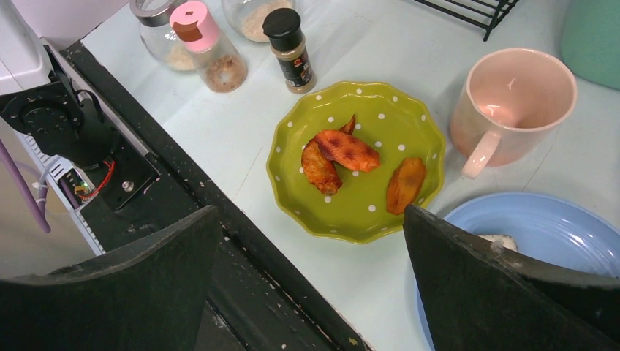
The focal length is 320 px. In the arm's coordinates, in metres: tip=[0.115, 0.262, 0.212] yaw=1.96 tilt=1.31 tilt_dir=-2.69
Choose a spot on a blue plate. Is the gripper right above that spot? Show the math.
Blue plate: at (562, 235)
Spot straight below the gripper: (354, 269)
Offset right in the image ≈ 0.198 m
Offset up in the image ≈ 0.024 m
Image right, in the arm's axes = (cos(yaw), sin(yaw)) = (cos(1.96), sin(1.96)) = (-0.379, 0.925)
Image up, in the arm's axes = (-sin(yaw), cos(yaw)) = (-0.925, -0.379)
Move = offset right * image right + offset up * image up = 0.198 * (-0.379, 0.925) + 0.024 * (-0.925, -0.379) = (-0.097, 0.174) m
Goal = tip + move = (0.115, 0.262) + (-0.097, 0.174) = (0.018, 0.436) m
Length of the move = sqrt((-0.097)^2 + 0.174^2) = 0.199 m
Lined up (within 0.02 m)? 0.199 >= 0.02, so no
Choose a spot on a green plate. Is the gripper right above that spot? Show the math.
Green plate: at (347, 216)
Spot straight below the gripper: (354, 269)
Offset right in the image ≈ -0.004 m
Offset up in the image ≈ 0.054 m
Image right, in the arm's axes = (cos(yaw), sin(yaw)) = (cos(1.96), sin(1.96)) = (-0.379, 0.925)
Image up, in the arm's axes = (-sin(yaw), cos(yaw)) = (-0.925, -0.379)
Move = offset right * image right + offset up * image up = -0.004 * (-0.379, 0.925) + 0.054 * (-0.925, -0.379) = (-0.048, -0.024) m
Goal = tip + move = (0.115, 0.262) + (-0.048, -0.024) = (0.067, 0.238) m
Length of the move = sqrt((-0.048)^2 + (-0.024)^2) = 0.054 m
Lined up (within 0.02 m)? 0.054 >= 0.02, so no
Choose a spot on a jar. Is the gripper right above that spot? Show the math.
Jar: at (246, 16)
Spot straight below the gripper: (354, 269)
Offset right in the image ≈ -0.139 m
Offset up in the image ≈ 0.367 m
Image right, in the arm's axes = (cos(yaw), sin(yaw)) = (cos(1.96), sin(1.96)) = (-0.379, 0.925)
Image up, in the arm's axes = (-sin(yaw), cos(yaw)) = (-0.925, -0.379)
Move = offset right * image right + offset up * image up = -0.139 * (-0.379, 0.925) + 0.367 * (-0.925, -0.379) = (-0.287, -0.268) m
Goal = tip + move = (0.115, 0.262) + (-0.287, -0.268) = (-0.172, -0.006) m
Length of the move = sqrt((-0.287)^2 + (-0.268)^2) = 0.393 m
Lined up (within 0.02 m)? 0.393 >= 0.02, so no
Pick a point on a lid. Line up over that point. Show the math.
Lid: at (283, 21)
Spot straight below the gripper: (354, 269)
Offset right in the image ≈ -0.050 m
Offset up in the image ≈ 0.237 m
Image right, in the arm's axes = (cos(yaw), sin(yaw)) = (cos(1.96), sin(1.96)) = (-0.379, 0.925)
Image up, in the arm's axes = (-sin(yaw), cos(yaw)) = (-0.925, -0.379)
Move = offset right * image right + offset up * image up = -0.050 * (-0.379, 0.925) + 0.237 * (-0.925, -0.379) = (-0.200, -0.136) m
Goal = tip + move = (0.115, 0.262) + (-0.200, -0.136) = (-0.085, 0.126) m
Length of the move = sqrt((-0.200)^2 + (-0.136)^2) = 0.242 m
Lined up before moving (within 0.02 m)? 0.242 >= 0.02, so no
